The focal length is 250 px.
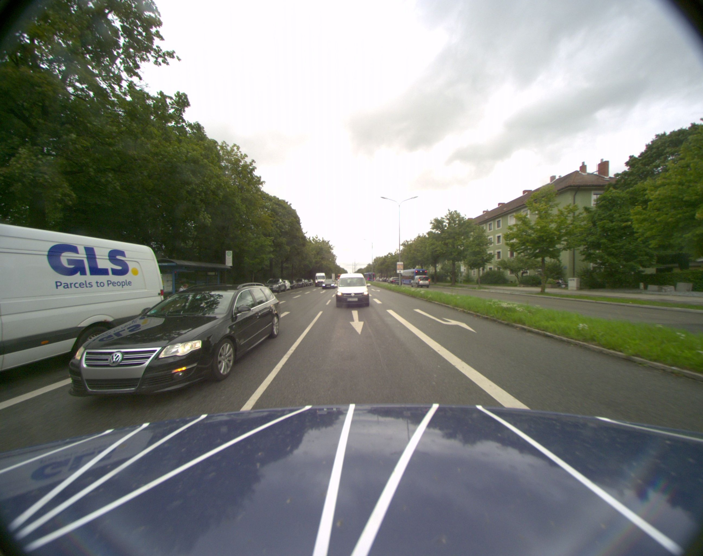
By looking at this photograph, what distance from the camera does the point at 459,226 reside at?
36.5 meters

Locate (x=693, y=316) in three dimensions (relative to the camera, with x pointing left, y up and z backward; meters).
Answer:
(-15.42, -1.60, -11.16)

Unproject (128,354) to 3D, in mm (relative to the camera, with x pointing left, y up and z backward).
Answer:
(2890, -954, -3181)

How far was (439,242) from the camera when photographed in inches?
1648

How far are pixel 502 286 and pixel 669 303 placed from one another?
70.7 feet

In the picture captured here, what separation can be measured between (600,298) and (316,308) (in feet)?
63.4

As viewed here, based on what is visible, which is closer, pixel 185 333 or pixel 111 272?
pixel 185 333

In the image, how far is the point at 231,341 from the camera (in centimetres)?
413

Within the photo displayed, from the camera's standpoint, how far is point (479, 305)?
10.2m

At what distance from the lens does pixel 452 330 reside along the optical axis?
7.64 m

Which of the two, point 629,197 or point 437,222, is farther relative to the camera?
point 437,222

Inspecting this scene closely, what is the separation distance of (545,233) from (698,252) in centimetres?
755

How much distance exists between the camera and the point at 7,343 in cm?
378

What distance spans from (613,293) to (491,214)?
119 ft

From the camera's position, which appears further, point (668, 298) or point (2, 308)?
point (668, 298)

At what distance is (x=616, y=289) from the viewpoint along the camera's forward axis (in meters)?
21.4

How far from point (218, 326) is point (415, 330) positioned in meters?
5.66

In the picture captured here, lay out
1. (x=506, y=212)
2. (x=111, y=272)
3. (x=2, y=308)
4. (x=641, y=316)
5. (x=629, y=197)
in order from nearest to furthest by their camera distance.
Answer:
(x=2, y=308) → (x=111, y=272) → (x=641, y=316) → (x=629, y=197) → (x=506, y=212)

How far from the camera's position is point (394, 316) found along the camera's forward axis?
1060 cm

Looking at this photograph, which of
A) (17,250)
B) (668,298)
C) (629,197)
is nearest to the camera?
(17,250)

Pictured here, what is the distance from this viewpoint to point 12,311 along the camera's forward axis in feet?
12.7

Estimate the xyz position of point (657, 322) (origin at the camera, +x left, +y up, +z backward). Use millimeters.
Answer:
(-11437, -1544, -9263)

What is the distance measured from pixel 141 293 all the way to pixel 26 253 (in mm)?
2246
